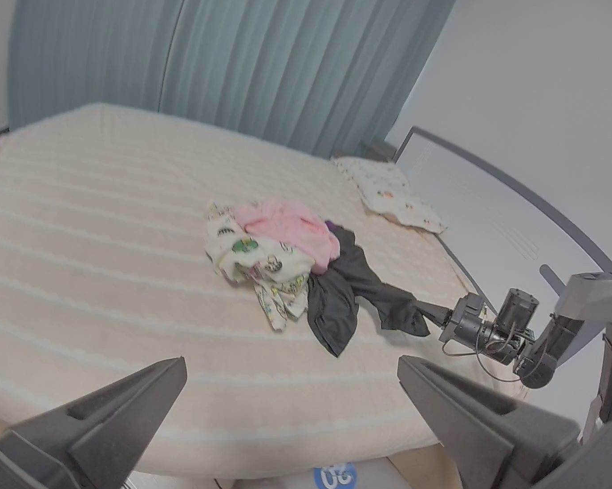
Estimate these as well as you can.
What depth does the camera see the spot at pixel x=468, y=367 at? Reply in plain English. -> Relative to the camera, the spot at pixel x=468, y=367 sits at a depth of 48.1 cm.
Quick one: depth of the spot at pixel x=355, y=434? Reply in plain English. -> From the look of it, the spot at pixel x=355, y=434 is 28.5 cm from the camera.
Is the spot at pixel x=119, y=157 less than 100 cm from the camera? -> yes
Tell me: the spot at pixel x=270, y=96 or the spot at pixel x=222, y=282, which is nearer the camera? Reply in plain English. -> Between the spot at pixel x=222, y=282 and the spot at pixel x=270, y=96, the nearer to the camera turns out to be the spot at pixel x=222, y=282.
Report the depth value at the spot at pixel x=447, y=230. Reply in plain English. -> The camera is separated from the spot at pixel x=447, y=230 by 102.8 cm.
